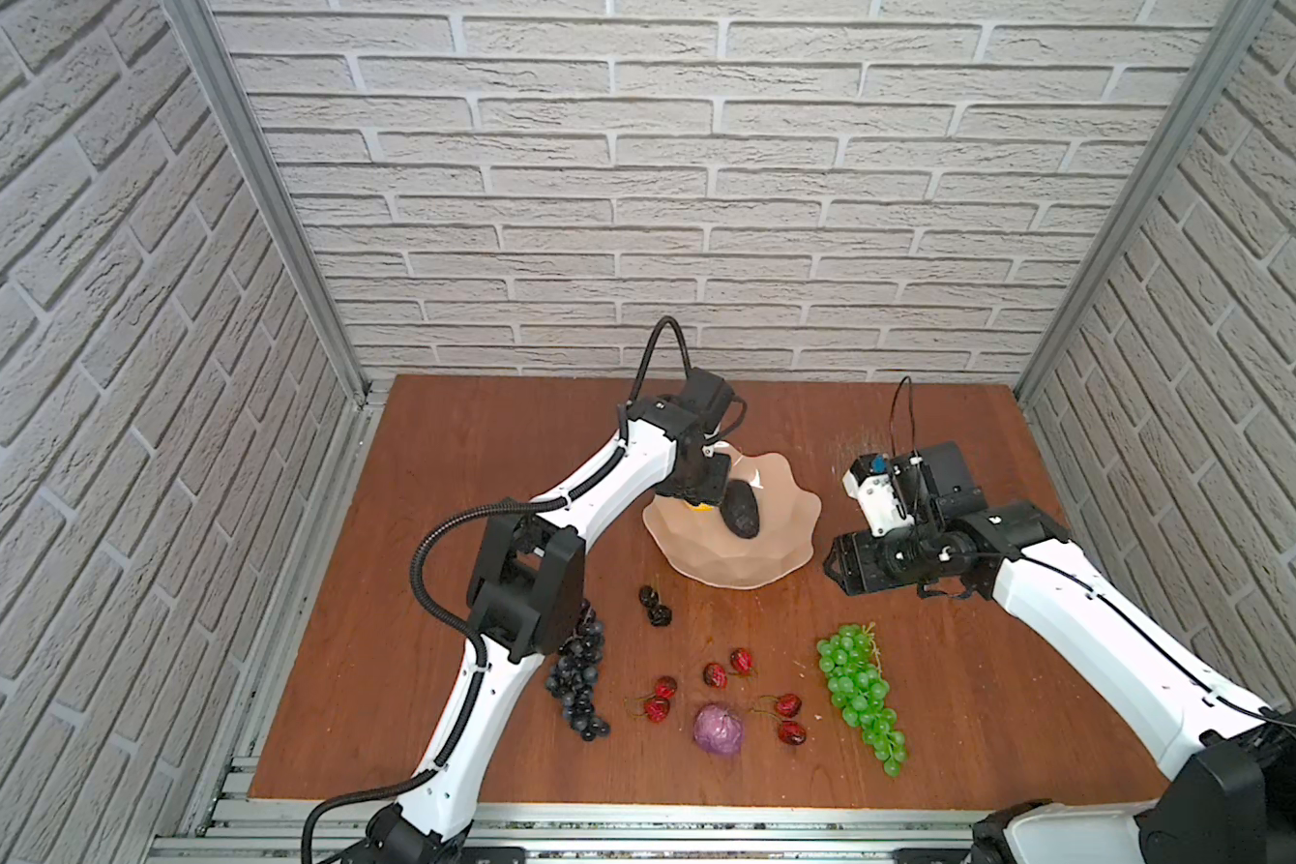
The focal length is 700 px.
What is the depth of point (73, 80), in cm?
65.0
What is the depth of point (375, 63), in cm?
87.0
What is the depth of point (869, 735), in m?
0.847
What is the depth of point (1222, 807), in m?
0.413
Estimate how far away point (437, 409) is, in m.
1.219
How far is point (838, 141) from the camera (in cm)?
95.1
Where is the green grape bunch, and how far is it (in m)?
(851, 658), 0.884 m
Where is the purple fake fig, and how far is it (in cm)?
(719, 730), 81.8 cm
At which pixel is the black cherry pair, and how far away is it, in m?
(658, 615), 0.941 m
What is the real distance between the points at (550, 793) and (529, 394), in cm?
66.1
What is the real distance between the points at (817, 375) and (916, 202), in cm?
34.6
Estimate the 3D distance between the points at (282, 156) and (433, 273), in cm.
24.8
